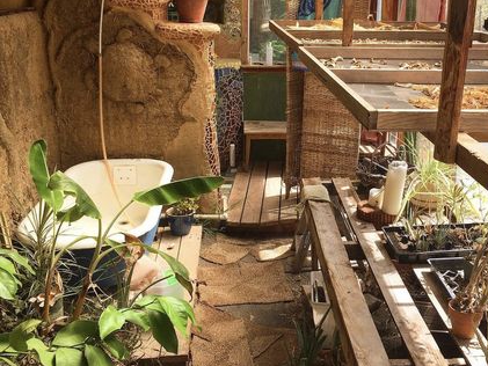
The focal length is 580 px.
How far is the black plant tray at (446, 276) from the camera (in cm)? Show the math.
Opposite edges: (451, 257), (451, 298)
Real size ≈ 17.0 cm
Apparent size = 298 − 257 = 41 px
Depth = focal length × real size ÷ apparent size = 580 × 17.0 ÷ 41 = 240.5 cm
